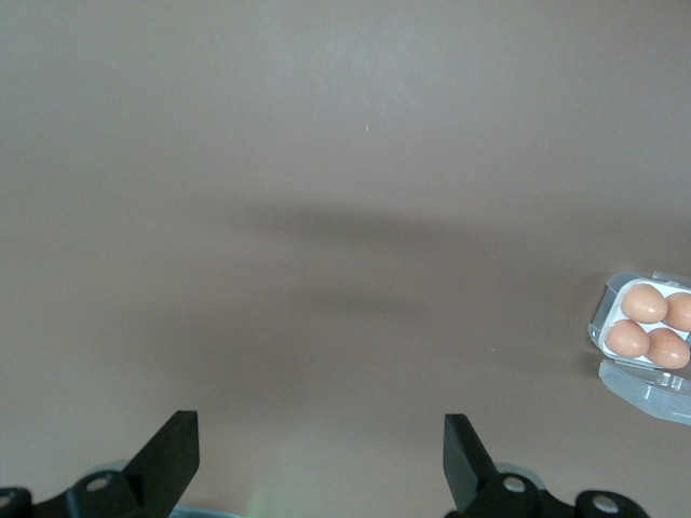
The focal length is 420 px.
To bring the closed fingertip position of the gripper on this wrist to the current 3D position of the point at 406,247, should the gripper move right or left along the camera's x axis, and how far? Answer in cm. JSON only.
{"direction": "right", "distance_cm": 7.7}

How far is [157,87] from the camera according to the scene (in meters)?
0.440

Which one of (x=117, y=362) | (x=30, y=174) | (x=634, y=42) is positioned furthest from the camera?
(x=117, y=362)

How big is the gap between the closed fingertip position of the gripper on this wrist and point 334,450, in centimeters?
45.9

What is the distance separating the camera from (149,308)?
0.520m

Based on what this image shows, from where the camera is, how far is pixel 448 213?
47.2 cm

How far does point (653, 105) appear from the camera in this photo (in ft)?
1.412

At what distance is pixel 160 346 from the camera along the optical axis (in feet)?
1.760

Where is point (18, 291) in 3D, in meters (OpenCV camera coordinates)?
(-0.413, 0.035, 0.518)

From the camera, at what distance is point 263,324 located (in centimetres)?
52.2

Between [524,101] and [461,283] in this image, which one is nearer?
[524,101]

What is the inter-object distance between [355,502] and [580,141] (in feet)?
1.832

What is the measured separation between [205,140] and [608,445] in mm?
645

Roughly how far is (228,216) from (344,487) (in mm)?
416

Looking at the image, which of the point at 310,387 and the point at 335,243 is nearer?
the point at 335,243

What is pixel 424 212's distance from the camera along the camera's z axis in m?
0.472

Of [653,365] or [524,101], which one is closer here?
[524,101]

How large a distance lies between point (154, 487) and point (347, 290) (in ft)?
1.284

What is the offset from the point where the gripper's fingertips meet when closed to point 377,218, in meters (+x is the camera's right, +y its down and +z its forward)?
(0.043, -0.114, 0.313)

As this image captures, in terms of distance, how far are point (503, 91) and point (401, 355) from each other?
325 millimetres

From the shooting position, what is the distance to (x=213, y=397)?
0.558m

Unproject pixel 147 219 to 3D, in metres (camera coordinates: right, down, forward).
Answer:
(-0.235, -0.051, 0.485)

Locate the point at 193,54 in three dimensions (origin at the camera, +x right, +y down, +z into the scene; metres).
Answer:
(-0.160, -0.216, 0.429)

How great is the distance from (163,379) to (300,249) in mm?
261

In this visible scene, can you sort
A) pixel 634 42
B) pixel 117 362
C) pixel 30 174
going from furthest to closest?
pixel 117 362
pixel 30 174
pixel 634 42

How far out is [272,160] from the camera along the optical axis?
0.460 meters

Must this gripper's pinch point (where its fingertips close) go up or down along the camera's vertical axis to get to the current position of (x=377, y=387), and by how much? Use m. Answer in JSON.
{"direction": "down", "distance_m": 0.100}
